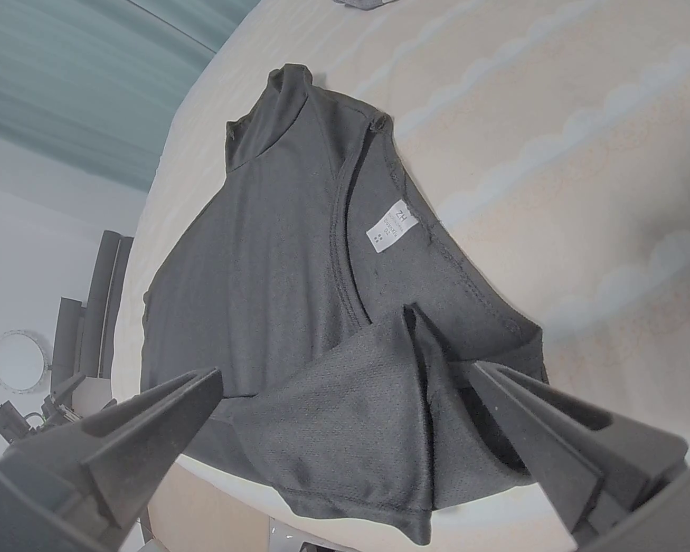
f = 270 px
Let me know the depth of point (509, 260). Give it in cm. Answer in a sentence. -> The distance between the lens and point (509, 260) is 12 cm.
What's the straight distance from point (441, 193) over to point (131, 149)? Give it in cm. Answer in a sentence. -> Between point (441, 193) and point (131, 149), the distance is 249 cm.
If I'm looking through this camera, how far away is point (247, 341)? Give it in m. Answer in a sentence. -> The depth of point (247, 341) is 0.25 m.
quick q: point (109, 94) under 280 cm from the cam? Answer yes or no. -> Yes
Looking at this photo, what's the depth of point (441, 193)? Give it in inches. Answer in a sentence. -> From the lens, point (441, 193) is about 6 in away.
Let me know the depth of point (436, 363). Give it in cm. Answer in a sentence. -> The z-distance from the camera to point (436, 363) is 13 cm.
